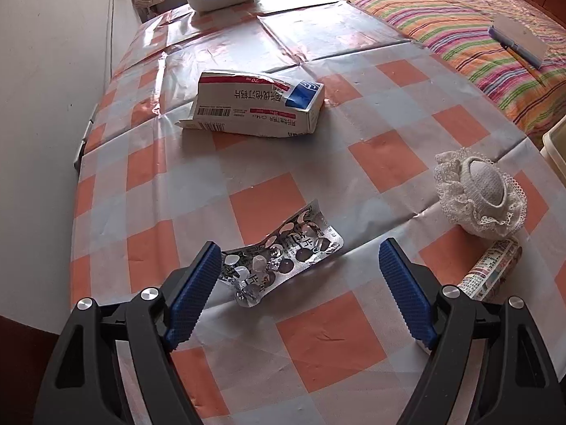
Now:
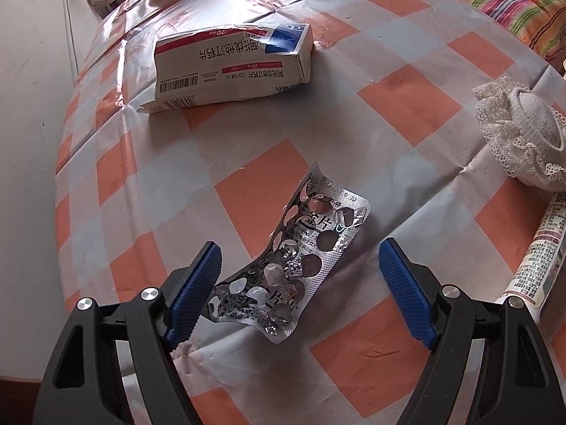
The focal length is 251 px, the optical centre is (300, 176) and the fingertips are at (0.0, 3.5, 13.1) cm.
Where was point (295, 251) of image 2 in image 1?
[280, 254]
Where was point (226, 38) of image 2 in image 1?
[258, 86]
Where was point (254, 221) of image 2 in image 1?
[254, 225]
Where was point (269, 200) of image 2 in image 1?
[268, 213]
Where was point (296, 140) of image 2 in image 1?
[295, 175]
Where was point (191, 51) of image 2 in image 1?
[228, 89]
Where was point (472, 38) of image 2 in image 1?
[456, 111]
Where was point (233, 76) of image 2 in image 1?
[258, 117]
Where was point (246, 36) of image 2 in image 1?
[273, 89]
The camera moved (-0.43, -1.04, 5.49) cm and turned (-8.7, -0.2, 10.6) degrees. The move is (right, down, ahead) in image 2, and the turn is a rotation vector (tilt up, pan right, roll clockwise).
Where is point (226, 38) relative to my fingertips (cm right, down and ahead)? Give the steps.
In image 1: (258, 86)
Lens distortion: too large to triangulate
Depth ≈ 15.4 cm
Right of the camera ≈ -5.3 cm
Down from the camera ≈ -9.9 cm
Offset = (right, down, depth) − fingertips = (-5.3, -9.9, 15.4) − (0.0, 3.5, 13.1) = (-5.3, -13.4, 2.3) cm
Between the fingers? no
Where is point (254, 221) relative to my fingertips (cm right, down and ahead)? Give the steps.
In image 1: (254, 225)
Lens distortion: small
Corrected for the turn = (254, 225) rotated by (8.7, 0.2, -10.6) degrees = (262, 194)
Shift in y = 194 − 221 = -27 px
Pixels from centre = 194 − 176 = 18 px
Depth = (focal length × move down − pixels from centre × move ahead) / shift = (251 × (-1.04) − 18 × 5.49) / (-27) = (-261.04 − 98.82) / (-27) = -359.86 / (-27) = 13.3 cm
Right of the camera = (x − centre x) × depth / focal length = (254 − 300) × 13.3 / 251 = -2.4 cm
Down from the camera = (y − centre y) × depth / focal length = (221 − 176) × 13.3 / 251 = 2.4 cm
Offset = (right, down, depth) − fingertips = (-2.4, 2.4, 13.3) − (0.0, 3.5, 13.1) = (-2.4, -1.1, 0.2) cm
Between the fingers? maybe
